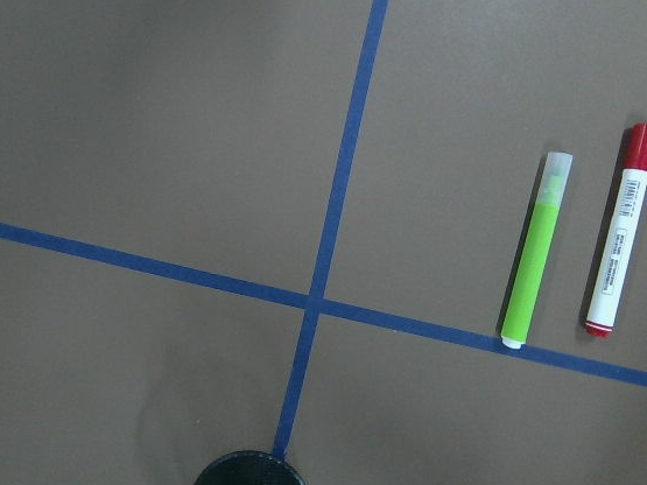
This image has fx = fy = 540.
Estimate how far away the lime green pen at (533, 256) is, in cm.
35.6
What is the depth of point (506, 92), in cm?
36.2
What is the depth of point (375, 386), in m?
0.368
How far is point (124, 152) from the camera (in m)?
0.363
